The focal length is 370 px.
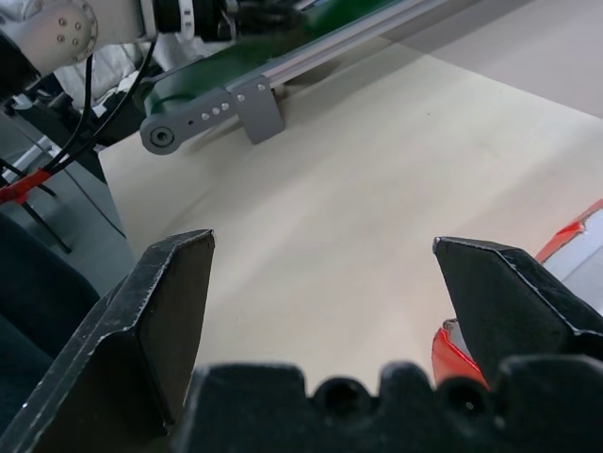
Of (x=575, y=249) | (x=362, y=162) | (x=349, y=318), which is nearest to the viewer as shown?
(x=575, y=249)

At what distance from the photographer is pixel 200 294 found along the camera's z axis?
0.292ft

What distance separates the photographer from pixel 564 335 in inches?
2.37

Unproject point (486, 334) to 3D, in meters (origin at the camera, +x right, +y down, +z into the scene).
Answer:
(0.041, 0.024, 0.080)

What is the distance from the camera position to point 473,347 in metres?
0.086

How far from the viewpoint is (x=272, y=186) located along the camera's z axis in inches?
13.42

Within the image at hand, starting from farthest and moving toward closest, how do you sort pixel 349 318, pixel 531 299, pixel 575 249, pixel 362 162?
pixel 362 162 > pixel 349 318 > pixel 575 249 > pixel 531 299

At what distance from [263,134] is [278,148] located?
0.079 ft

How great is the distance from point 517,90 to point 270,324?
29.9 centimetres

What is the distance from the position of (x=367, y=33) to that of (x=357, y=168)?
0.140m

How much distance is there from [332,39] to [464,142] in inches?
6.11

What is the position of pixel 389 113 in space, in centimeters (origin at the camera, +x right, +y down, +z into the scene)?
(9.0, -10.8, 36.3)

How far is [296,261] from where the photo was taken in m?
0.279

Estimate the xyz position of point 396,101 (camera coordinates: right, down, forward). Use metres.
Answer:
(0.099, -0.124, 0.372)

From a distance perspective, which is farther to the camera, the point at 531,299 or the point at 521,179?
the point at 521,179

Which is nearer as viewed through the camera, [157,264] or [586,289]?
[157,264]

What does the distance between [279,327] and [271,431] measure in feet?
0.689

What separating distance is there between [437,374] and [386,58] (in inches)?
14.41

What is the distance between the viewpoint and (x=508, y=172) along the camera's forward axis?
27.7cm

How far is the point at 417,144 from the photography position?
1.063ft

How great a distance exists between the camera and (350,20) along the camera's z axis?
375mm

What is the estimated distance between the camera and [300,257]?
280mm

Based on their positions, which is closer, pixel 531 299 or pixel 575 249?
pixel 531 299
